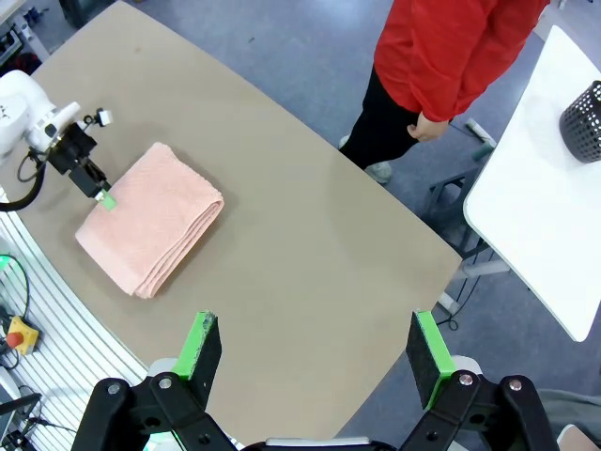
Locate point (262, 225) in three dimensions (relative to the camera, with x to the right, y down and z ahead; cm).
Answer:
(-7.8, -1.4, 67.3)

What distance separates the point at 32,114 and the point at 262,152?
18.38 inches

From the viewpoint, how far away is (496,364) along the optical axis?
1.579 metres

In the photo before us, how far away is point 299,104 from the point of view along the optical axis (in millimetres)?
1719

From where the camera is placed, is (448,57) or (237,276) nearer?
(448,57)

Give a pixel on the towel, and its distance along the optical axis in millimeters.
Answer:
[150, 217], 590 millimeters

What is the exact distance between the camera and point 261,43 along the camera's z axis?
1.780 metres

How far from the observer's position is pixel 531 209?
2.500ft

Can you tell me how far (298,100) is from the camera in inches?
67.91

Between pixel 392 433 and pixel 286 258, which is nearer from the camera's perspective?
pixel 286 258

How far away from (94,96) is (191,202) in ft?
1.401

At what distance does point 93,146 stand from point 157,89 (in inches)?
10.19

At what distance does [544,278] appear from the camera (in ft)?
2.395

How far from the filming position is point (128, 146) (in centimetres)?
67.2

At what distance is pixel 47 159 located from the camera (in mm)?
472

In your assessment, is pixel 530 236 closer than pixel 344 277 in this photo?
No

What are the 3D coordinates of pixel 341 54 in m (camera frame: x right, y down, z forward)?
(0.236, -1.051, 1.825)

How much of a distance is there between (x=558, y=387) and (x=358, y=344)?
198.8 centimetres
